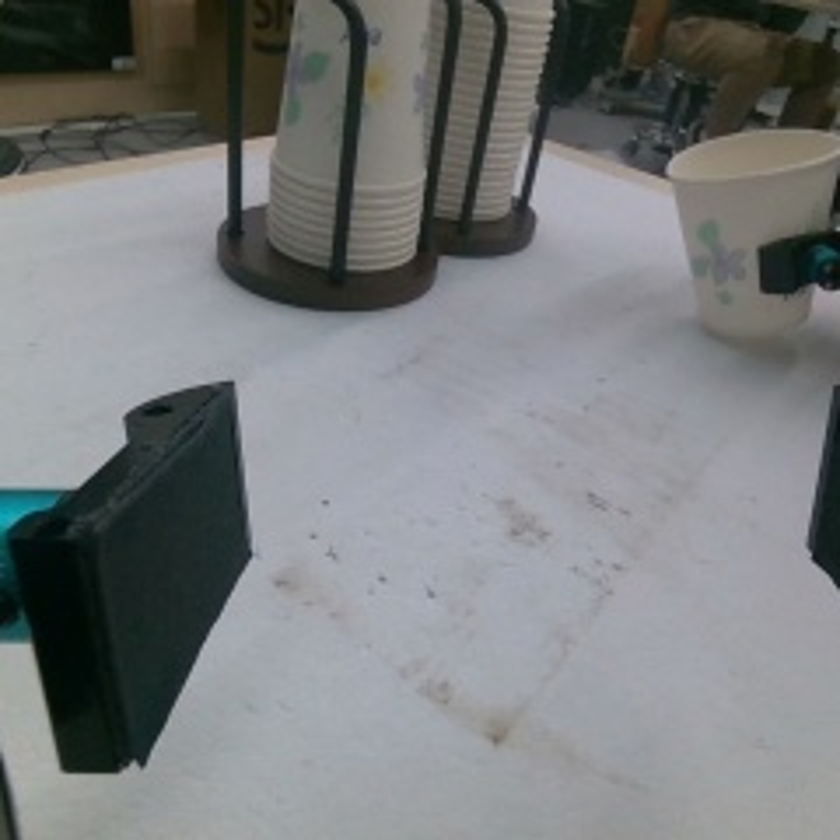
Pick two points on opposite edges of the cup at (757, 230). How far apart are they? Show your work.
True span: about 10.6 cm
Opposite edges: (757, 131), (757, 341)
Span in the image = 341 - 131 = 210 px
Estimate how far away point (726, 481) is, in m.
0.28
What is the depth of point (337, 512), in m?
0.23
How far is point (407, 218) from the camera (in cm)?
35.4
